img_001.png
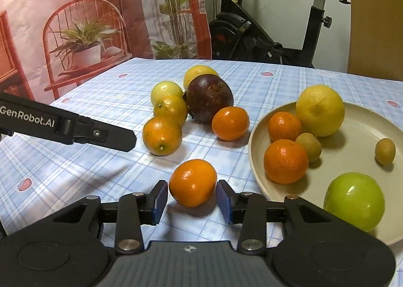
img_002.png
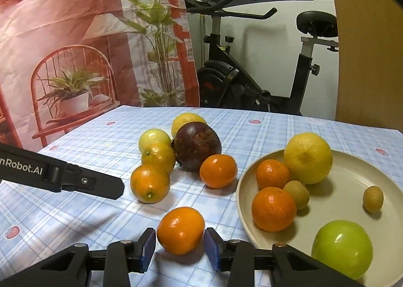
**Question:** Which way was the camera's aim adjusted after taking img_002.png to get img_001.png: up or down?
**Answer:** down

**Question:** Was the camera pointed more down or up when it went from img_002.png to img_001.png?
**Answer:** down

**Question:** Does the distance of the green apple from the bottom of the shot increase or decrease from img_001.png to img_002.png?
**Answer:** decrease

